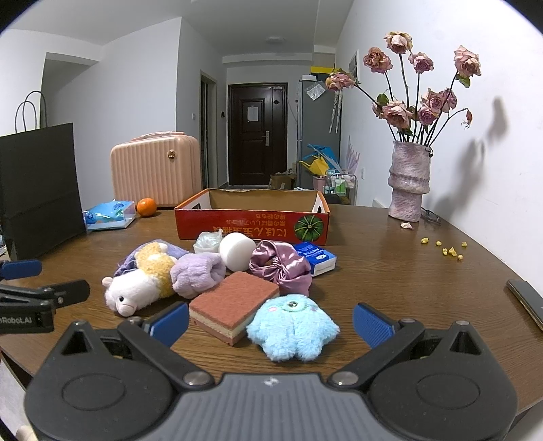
Q1. Of the surface at <208, 175> and the surface at <471, 340>, which lies nearer to the camera?
A1. surface at <471, 340>

Q2. For this image, determine the depth of the surface at <217, 113>. Answer in centimetres. No need to be exact. Leave out the unit.
A2. 399

Q3. is the surface at <164, 72> further away than 600 cm from cam
(yes/no)
A3. No.

Q4. Which object, the surface at <260, 96> or the surface at <217, 195>, has more distance to the camera?
A4. surface at <260, 96>

Q5. What's the camera's distance to the surface at <168, 279>? Answer in centimetres. No need to be exact. Leave out the unit.
A5. 32

Q6. Can you measure the surface at <208, 175> to the surface at <164, 72>? Answer in centimetres. No need to be exact. Leave out the unit.
A6. 197

